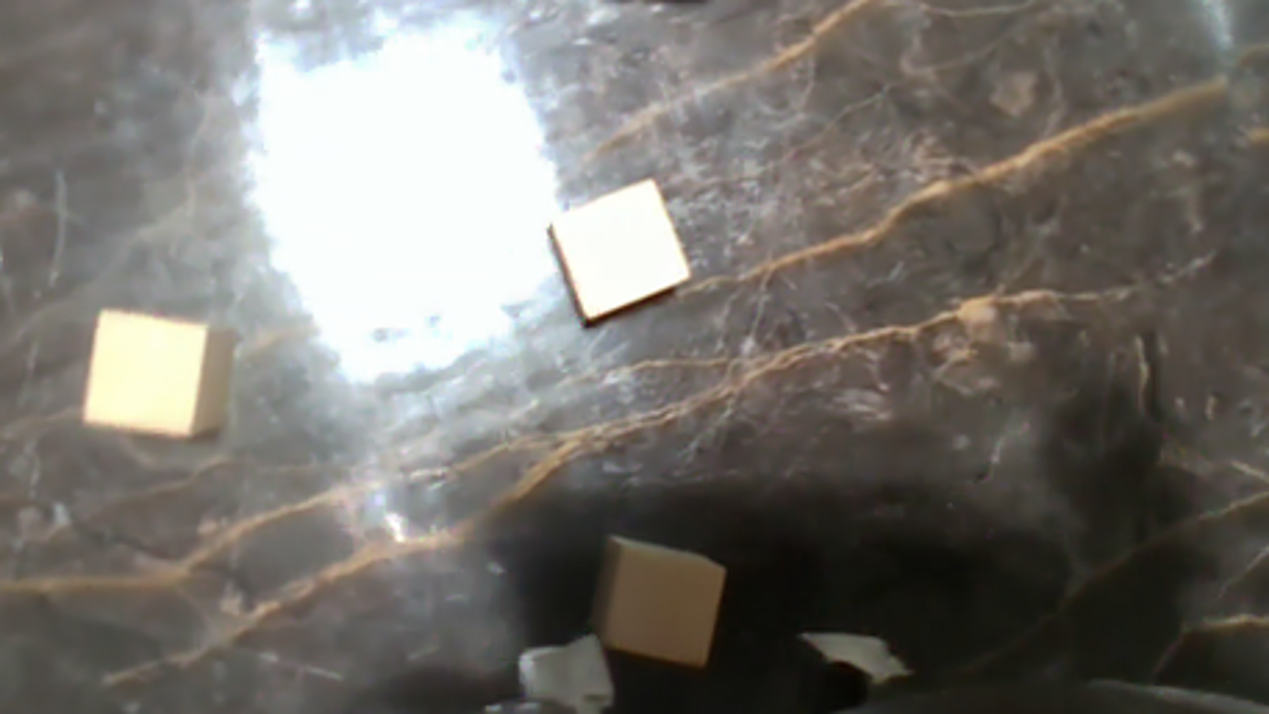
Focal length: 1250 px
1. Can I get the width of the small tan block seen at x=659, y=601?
2 cm.
